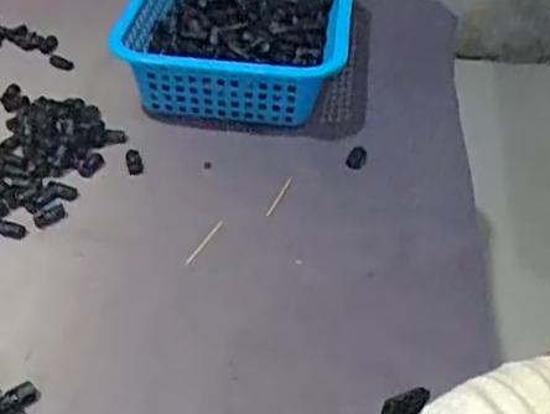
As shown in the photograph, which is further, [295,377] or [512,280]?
[512,280]

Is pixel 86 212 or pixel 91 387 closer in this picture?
pixel 91 387

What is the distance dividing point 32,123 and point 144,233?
0.606ft

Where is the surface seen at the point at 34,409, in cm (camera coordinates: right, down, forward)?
(-15.9, 13.4, 44.0)

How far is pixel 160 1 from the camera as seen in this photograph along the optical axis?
0.780 meters

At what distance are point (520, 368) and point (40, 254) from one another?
1.234 feet

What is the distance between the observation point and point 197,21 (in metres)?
0.711

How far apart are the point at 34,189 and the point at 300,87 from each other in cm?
25.8

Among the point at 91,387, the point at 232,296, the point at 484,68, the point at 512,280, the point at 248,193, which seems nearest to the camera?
the point at 91,387

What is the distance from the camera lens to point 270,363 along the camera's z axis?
1.605 feet

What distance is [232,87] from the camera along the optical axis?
663 millimetres

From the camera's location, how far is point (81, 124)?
66.1 centimetres

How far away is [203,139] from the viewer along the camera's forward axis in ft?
2.270

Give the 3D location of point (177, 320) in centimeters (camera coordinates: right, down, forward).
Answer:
(-7.1, 8.3, 50.4)

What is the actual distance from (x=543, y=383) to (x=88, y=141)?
0.467 m

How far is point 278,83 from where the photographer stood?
0.653m

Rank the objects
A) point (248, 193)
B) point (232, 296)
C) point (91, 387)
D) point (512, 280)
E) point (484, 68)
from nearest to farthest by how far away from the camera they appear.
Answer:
point (91, 387) → point (232, 296) → point (248, 193) → point (512, 280) → point (484, 68)

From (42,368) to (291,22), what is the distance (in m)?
0.471

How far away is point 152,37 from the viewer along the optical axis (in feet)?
2.408

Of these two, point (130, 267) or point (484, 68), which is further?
point (484, 68)

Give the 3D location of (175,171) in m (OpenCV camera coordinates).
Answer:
(-0.091, -0.032, 0.636)

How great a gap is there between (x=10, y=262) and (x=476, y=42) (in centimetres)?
147.9

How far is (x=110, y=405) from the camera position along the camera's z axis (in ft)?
1.457
